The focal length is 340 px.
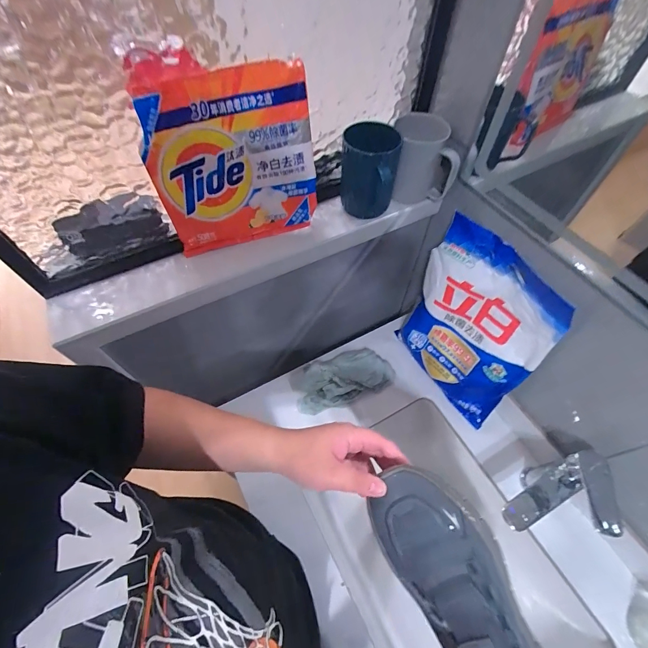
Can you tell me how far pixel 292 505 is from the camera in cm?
58.0

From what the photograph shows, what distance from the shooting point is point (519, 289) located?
0.49m

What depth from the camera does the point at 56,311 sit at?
42.0 centimetres

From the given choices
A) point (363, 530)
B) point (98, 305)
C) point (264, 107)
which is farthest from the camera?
point (363, 530)

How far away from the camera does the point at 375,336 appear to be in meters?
0.73

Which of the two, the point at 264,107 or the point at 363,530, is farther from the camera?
the point at 363,530

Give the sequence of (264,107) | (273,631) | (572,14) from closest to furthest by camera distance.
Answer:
(273,631)
(264,107)
(572,14)

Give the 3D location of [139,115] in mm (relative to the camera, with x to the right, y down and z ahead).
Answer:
(-185, -209, 340)

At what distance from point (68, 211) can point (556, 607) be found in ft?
2.92

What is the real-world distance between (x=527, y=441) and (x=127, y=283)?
0.70m

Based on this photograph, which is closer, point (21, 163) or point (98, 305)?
point (21, 163)

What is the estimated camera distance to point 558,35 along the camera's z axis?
0.50m

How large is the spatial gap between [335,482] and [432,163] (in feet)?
1.43

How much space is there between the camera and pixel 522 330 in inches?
19.94

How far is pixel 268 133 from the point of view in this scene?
0.40 m

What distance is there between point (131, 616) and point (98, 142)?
15.56 inches

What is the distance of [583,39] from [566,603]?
88.8 cm

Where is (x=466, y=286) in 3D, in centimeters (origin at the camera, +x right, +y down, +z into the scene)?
(23.2, -6.0, 54.8)

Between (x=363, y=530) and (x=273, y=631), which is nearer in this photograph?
(x=273, y=631)

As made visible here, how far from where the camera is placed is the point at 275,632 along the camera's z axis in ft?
0.98

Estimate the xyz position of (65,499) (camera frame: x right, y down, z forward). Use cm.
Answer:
(-16.4, 11.1, 21.5)

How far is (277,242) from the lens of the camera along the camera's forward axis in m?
0.49

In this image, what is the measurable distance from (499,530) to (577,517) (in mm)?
128
